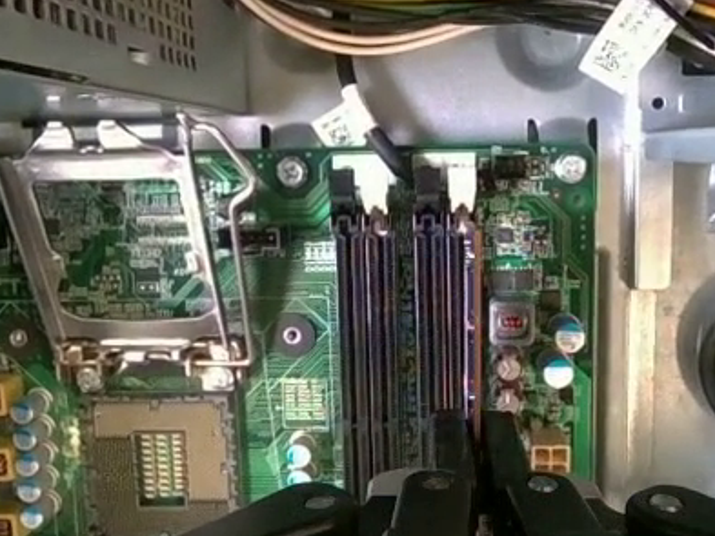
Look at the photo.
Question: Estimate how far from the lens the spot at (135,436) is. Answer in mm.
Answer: 202

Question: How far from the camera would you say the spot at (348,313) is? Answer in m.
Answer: 0.185

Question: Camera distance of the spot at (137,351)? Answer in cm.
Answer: 19.3

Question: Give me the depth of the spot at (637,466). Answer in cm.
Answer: 20.4

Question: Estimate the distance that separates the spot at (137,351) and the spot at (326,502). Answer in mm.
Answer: 97

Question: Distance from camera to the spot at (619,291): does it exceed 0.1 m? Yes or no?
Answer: Yes.

